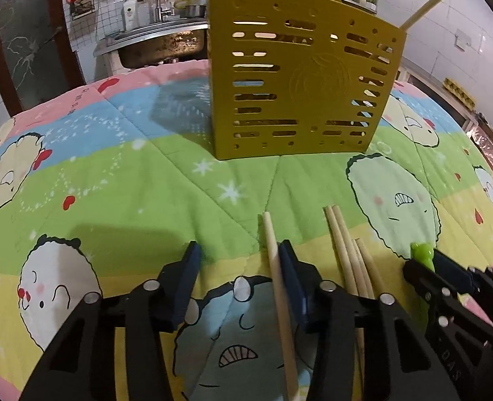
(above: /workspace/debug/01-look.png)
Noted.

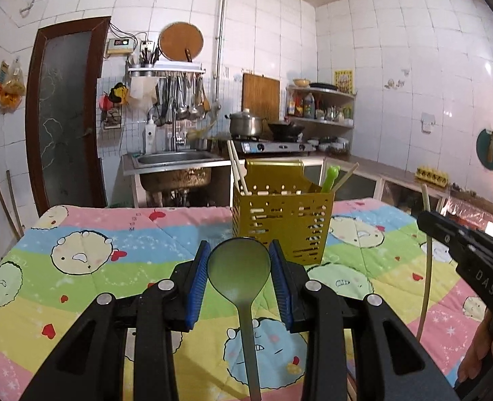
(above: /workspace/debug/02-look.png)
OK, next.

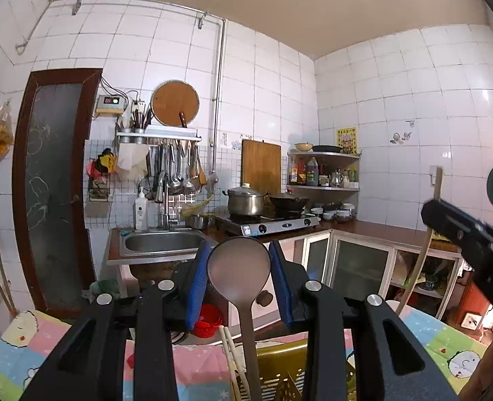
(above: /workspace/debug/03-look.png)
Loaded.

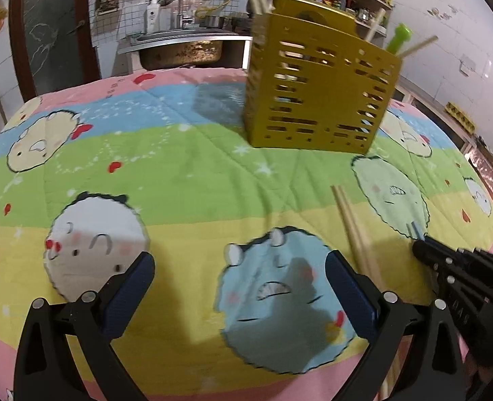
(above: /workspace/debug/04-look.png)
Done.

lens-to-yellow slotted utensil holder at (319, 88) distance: 160 mm
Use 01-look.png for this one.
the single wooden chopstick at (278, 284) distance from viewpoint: 107 mm
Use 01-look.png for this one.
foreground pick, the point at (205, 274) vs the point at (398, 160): the point at (205, 274)
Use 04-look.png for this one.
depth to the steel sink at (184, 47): 753 mm
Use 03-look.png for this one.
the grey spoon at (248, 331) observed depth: 93 mm
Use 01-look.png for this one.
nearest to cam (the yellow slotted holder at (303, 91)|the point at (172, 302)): the point at (172, 302)
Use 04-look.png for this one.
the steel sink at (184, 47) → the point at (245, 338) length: 1062 mm
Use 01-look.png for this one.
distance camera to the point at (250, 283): 110 mm
